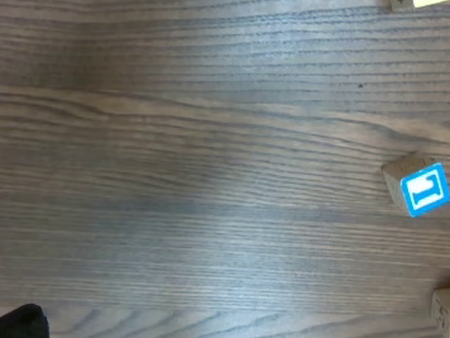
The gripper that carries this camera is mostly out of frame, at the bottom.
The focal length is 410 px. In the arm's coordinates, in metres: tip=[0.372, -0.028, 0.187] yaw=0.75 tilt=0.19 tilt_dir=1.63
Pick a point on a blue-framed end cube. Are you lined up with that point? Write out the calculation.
Blue-framed end cube: pixel (424, 186)
Spot straight below the gripper: (220, 145)
Error right in the image ≈ 0.134 m
Error up in the image ≈ -0.024 m
Image right, in the arm's axes = (cos(yaw), sin(yaw)) = (cos(0.75), sin(0.75)) = (0.732, 0.682)
Image up, in the arm's axes = (-sin(yaw), cos(yaw)) = (-0.682, 0.732)
Move = error right × image right + error up × image up = 0.134 × (0.732, 0.682) + (-0.024) × (-0.682, 0.732) = (0.114, 0.074) m
New position = tip + move = (0.372, -0.028) + (0.114, 0.074) = (0.486, 0.046) m
Length of the move = √(0.114² + 0.074²) = 0.136 m
Lined up (within 0.02 m)? 0.136 ≥ 0.02, so no
